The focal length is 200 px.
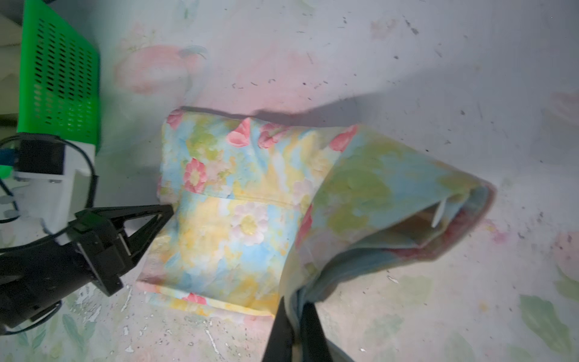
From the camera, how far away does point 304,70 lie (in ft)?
0.852

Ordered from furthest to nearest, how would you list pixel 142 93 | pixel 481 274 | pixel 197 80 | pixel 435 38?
pixel 142 93 → pixel 197 80 → pixel 435 38 → pixel 481 274

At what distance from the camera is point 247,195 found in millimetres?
219

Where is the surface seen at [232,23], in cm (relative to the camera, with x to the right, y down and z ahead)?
(-8.8, -22.0, 29.1)

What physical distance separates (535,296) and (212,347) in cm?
35.3

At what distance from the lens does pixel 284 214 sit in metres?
0.214

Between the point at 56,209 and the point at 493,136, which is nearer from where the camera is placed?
the point at 56,209

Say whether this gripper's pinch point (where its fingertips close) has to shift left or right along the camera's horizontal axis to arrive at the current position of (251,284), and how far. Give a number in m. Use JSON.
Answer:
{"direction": "left", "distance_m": 0.048}

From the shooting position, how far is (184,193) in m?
0.262

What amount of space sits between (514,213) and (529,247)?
0.032 metres

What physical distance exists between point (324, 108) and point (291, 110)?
0.041m

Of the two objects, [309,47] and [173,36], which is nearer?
[309,47]

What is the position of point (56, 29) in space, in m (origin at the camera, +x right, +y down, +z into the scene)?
(-0.333, -0.209, 0.288)

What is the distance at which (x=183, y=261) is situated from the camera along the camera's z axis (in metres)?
0.258

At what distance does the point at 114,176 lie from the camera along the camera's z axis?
326mm

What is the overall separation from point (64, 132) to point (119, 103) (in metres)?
0.083

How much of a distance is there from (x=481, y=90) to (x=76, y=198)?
41.9 centimetres

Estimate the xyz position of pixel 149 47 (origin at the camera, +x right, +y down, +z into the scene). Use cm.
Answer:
(-23.1, -21.1, 32.7)

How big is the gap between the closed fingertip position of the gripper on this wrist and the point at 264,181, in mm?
135

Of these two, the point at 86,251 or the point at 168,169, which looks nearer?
the point at 86,251

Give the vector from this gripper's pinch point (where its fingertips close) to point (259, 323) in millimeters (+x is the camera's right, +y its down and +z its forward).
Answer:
(-41, 104, 155)

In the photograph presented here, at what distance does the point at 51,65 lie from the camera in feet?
0.908

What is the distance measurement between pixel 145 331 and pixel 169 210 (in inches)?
6.95

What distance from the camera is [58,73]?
0.933 feet

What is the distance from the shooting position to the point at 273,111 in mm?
267

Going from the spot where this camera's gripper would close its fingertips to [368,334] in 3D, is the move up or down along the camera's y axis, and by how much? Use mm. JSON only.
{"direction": "down", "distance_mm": 97}

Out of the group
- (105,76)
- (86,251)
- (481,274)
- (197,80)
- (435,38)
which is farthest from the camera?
(105,76)
